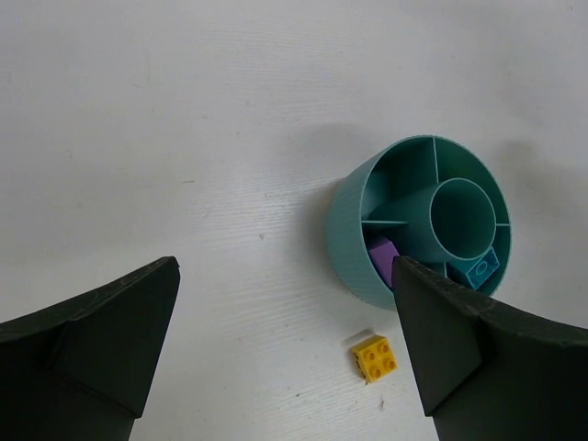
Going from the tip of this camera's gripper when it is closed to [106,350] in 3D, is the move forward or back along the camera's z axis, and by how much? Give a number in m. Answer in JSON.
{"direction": "back", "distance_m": 0.053}

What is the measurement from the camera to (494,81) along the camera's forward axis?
46.9 centimetres

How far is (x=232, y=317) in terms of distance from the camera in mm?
316

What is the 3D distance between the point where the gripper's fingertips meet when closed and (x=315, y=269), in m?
0.201

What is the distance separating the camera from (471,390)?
8.3 centimetres

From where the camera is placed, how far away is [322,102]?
1.248 feet

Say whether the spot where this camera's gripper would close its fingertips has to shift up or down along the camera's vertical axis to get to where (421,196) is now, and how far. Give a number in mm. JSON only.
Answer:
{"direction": "up", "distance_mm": 39}

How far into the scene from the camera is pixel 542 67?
503 mm

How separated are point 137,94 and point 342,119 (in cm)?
20.2

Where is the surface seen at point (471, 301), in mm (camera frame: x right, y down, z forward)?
(46, 20, 93)

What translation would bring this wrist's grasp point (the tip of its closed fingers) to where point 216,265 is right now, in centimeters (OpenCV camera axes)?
(-6.5, 1.9, 16.9)

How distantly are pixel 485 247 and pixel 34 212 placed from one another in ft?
1.152

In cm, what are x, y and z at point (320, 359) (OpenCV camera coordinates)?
(2.2, 12.5, 33.5)

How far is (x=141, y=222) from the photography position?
1.000 ft

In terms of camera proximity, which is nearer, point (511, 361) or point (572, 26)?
point (511, 361)

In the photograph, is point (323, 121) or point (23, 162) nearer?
point (23, 162)

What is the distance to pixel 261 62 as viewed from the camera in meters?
0.365

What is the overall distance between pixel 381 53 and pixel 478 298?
1.287 feet

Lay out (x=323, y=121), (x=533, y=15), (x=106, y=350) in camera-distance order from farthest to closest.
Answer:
1. (x=533, y=15)
2. (x=323, y=121)
3. (x=106, y=350)

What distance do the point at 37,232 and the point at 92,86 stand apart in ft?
0.436

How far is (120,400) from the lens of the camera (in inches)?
4.07

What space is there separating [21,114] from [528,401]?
1.212 ft

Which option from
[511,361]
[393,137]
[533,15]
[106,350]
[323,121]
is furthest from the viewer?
[533,15]

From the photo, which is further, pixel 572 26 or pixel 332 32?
pixel 572 26

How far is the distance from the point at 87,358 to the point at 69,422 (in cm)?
1.4

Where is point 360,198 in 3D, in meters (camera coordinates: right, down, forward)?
(0.047, -0.020, 0.267)

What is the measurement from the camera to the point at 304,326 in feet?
1.100
